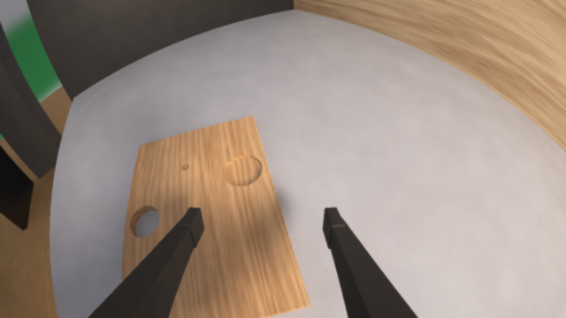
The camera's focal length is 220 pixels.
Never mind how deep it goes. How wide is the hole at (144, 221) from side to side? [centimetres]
roughly 3 centimeters
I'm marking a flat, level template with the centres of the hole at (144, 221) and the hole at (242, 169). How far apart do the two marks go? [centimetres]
roughly 10 centimeters
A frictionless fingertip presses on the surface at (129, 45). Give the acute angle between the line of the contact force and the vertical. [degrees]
roughly 90 degrees
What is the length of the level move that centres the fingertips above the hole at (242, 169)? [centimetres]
roughly 7 centimeters
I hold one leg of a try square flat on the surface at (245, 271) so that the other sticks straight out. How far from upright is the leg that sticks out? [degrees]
roughly 0 degrees
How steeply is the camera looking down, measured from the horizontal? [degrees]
roughly 49 degrees
